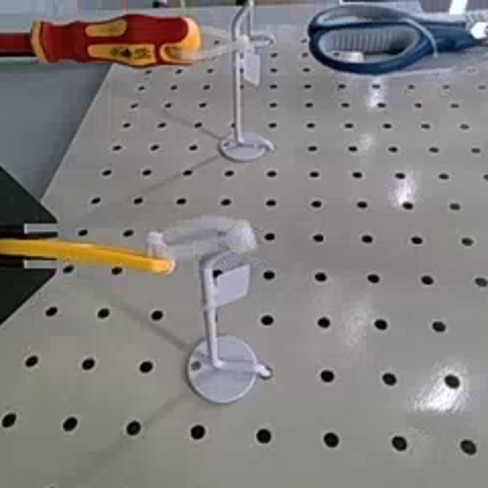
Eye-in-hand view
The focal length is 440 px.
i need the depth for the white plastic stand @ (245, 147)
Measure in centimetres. Estimated at 31.9 cm.
